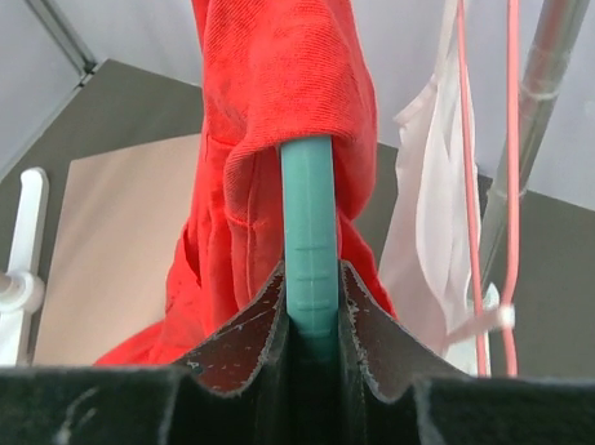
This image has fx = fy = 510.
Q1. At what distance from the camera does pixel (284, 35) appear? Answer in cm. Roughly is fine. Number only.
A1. 10

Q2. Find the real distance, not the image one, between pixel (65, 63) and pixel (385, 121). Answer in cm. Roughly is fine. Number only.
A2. 57

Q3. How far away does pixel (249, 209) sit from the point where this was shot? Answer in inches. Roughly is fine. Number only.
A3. 5

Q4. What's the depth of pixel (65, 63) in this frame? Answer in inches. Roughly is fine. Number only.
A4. 34

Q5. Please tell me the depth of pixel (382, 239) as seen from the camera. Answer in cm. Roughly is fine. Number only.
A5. 63

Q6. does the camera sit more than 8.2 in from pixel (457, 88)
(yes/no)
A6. Yes

